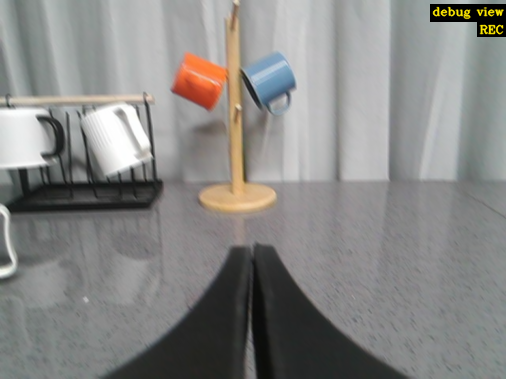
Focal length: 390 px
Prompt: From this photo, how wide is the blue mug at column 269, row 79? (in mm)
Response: 75 millimeters

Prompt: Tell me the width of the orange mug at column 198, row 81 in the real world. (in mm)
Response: 74 millimeters

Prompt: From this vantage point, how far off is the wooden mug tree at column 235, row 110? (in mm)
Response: 620 millimeters

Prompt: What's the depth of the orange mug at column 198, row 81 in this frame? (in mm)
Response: 620 millimeters

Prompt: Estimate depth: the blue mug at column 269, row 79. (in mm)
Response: 616 millimeters

